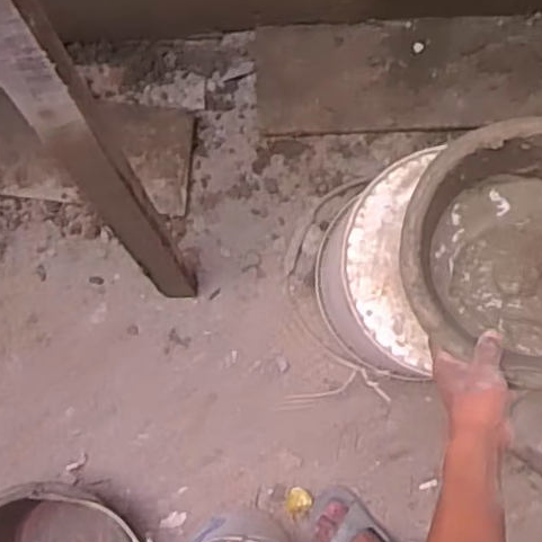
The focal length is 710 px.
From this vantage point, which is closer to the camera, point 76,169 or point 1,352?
point 76,169

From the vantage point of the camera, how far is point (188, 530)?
1.122 m

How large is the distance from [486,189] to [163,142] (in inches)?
22.80

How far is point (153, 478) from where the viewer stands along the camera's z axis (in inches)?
44.29

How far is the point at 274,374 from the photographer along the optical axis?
1.122m

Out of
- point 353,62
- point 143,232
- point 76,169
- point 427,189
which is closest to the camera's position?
point 427,189

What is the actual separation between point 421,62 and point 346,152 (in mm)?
184

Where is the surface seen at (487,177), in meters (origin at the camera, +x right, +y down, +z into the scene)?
(0.219, -0.095, 0.710)

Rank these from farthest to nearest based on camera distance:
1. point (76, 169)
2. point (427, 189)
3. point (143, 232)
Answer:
1. point (143, 232)
2. point (76, 169)
3. point (427, 189)

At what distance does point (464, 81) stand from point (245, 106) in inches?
14.06

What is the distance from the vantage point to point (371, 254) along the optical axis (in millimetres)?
796

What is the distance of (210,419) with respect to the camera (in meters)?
1.121

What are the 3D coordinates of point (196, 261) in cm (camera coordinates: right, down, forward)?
(-12.0, -1.4, 114.9)

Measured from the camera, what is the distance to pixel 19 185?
115.1 cm

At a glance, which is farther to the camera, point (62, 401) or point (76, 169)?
point (62, 401)

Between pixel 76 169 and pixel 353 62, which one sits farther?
pixel 353 62

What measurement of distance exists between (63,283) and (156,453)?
31.5cm

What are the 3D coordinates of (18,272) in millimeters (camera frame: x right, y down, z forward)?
(-410, 2, 1165)

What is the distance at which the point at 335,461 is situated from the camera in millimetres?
1119

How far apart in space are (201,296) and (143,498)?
334 millimetres

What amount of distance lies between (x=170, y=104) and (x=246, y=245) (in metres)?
0.264

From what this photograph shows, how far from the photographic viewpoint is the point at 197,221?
115.2cm

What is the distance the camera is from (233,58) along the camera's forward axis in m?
1.187
